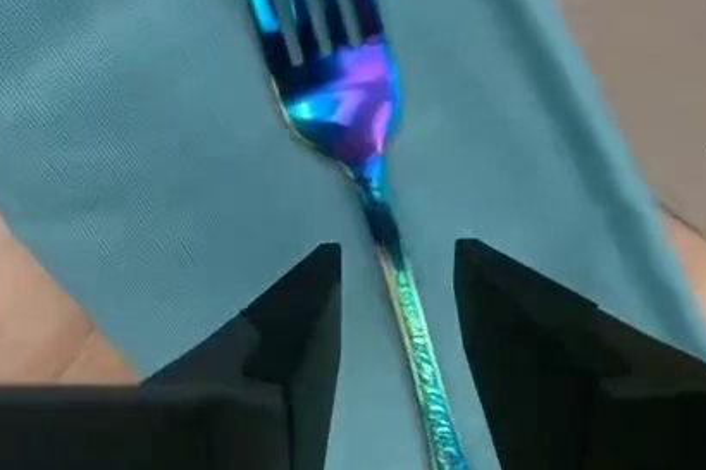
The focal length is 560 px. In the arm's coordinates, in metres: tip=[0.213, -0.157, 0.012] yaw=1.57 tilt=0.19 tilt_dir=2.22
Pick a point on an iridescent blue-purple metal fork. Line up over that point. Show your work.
Iridescent blue-purple metal fork: pixel (345, 97)
Going straight down, the gripper lands at: (381, 234)
Error right in the picture ≈ -0.008 m
Error up in the picture ≈ 0.031 m
Picture right, in the arm's axes = (cos(yaw), sin(yaw)) = (cos(1.57), sin(1.57)) = (0.001, 1.000)
Picture up, in the arm's axes = (-sin(yaw), cos(yaw)) = (-1.000, 0.001)
Move = error right × picture right + error up × picture up = -0.008 × (0.001, 1.000) + 0.031 × (-1.000, 0.001) = (-0.031, -0.008) m
New position = tip + move = (0.213, -0.157) + (-0.031, -0.008) = (0.182, -0.165) m
Distance to move = √((-0.031)² + (-0.008)²) = 0.032 m
Lined up to begin with (within 0.02 m)? 0.032 ≥ 0.02, so no
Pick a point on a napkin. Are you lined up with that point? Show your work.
Napkin: pixel (105, 80)
Going straight down, the gripper lands at: (381, 234)
Error right in the picture ≈ -0.057 m
Error up in the picture ≈ 0.035 m
Picture right, in the arm's axes = (cos(yaw), sin(yaw)) = (cos(1.57), sin(1.57)) = (0.001, 1.000)
Picture up, in the arm's axes = (-sin(yaw), cos(yaw)) = (-1.000, 0.001)
Move = error right × picture right + error up × picture up = -0.057 × (0.001, 1.000) + 0.035 × (-1.000, 0.001) = (-0.035, -0.057) m
New position = tip + move = (0.213, -0.157) + (-0.035, -0.057) = (0.178, -0.214) m
Distance to move = √((-0.035)² + (-0.057)²) = 0.067 m
Lined up (within 0.02 m)? 0.067 ≥ 0.02, so no
